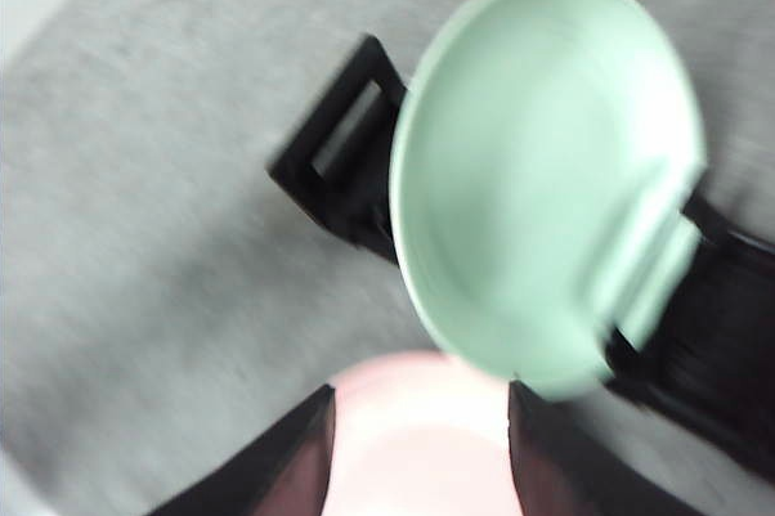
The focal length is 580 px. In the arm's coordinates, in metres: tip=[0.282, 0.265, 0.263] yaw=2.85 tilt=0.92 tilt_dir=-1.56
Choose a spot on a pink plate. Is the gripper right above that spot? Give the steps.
Pink plate: at (415, 472)
Spot straight below the gripper: (570, 508)
Gap right in the picture ~ -0.087 m
Gap up in the picture ~ 0.021 m
Picture right, in the arm's axes = (cos(yaw), sin(yaw)) = (cos(2.85), sin(2.85)) = (-0.958, 0.287)
Picture up, in the arm's axes = (-sin(yaw), cos(yaw)) = (-0.287, -0.958)
Move = gap right * picture right + gap up * picture up = -0.087 * (-0.958, 0.287) + 0.021 * (-0.287, -0.958) = (0.077, -0.045) m
Goal = tip + move = (0.282, 0.265) + (0.077, -0.045) = (0.359, 0.220) m
Length of the move = sqrt(0.077**2 + (-0.045)**2) = 0.089 m
Lined up (within 0.02 m)? 0.089 >= 0.02, so no
